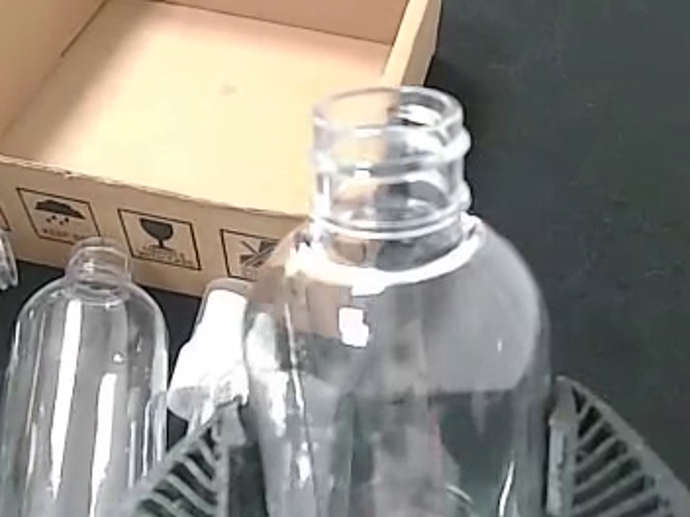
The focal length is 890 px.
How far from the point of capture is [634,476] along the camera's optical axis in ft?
0.340

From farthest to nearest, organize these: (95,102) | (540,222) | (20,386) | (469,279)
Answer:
(95,102) > (540,222) > (20,386) > (469,279)

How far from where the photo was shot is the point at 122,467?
24.4 centimetres

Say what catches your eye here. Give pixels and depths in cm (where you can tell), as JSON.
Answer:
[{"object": "clear bottle", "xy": [398, 292]}, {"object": "cardboard box", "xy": [38, 175], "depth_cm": 27.3}]

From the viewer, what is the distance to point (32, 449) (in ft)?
0.797

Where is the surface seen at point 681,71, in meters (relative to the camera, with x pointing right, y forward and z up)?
(0.143, 0.368, 0.080)

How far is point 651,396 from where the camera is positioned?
27.3 centimetres

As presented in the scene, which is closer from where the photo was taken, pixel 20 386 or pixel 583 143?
pixel 20 386

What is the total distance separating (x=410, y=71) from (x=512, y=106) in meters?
0.065

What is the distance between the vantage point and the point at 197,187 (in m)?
0.331

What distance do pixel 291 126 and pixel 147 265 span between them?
0.090 meters

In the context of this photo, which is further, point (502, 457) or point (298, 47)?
point (298, 47)

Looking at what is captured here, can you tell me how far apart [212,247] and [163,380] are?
42 millimetres

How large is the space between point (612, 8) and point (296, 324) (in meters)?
0.332

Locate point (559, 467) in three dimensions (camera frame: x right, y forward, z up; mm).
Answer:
(27, 110, -26)

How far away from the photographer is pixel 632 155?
338 mm

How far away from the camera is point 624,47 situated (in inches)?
14.86

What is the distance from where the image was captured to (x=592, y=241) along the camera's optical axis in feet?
1.024
